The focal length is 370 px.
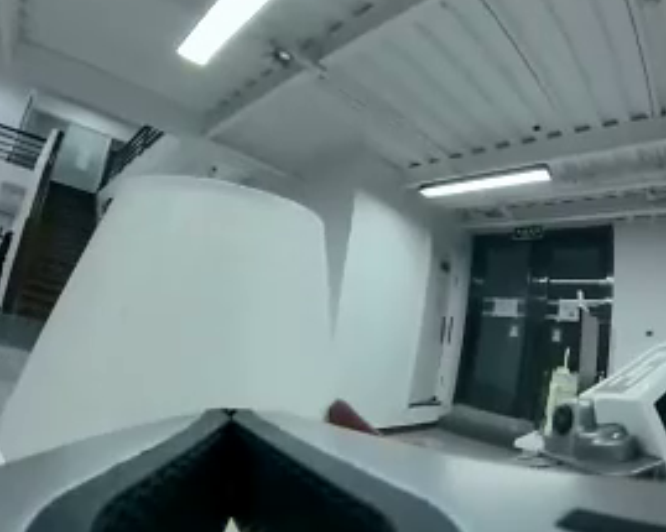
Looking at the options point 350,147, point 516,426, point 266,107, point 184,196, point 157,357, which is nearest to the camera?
point 157,357

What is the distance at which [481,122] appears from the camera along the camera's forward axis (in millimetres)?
3046

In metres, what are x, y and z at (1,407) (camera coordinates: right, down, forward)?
(-2.052, 0.994, 1.726)

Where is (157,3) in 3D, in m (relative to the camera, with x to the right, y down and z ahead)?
(-1.060, -1.744, 1.913)

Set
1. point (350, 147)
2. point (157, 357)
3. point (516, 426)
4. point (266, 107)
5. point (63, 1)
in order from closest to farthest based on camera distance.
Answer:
point (157, 357), point (63, 1), point (266, 107), point (350, 147), point (516, 426)

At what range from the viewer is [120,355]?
0.147 metres

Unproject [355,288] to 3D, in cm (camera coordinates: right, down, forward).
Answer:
(20.8, 20.6, 353.7)

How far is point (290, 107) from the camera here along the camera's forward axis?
3093 millimetres

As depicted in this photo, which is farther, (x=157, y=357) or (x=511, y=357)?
(x=511, y=357)

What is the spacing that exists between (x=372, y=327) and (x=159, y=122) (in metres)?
2.842

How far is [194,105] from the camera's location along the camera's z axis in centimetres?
317.3

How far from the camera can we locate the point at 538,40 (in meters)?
2.074

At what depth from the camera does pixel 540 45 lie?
210.8cm

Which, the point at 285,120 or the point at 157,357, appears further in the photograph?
the point at 285,120

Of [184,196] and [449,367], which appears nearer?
[184,196]

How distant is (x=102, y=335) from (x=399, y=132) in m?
3.521

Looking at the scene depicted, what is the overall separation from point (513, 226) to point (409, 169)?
1.553 meters

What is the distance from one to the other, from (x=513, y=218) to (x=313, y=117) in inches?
104.64

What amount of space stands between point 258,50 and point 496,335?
13.780 feet

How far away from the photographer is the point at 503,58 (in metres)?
2.273

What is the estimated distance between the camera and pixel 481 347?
4.826 m

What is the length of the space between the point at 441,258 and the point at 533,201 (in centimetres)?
122.0

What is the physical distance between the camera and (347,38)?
209.0cm
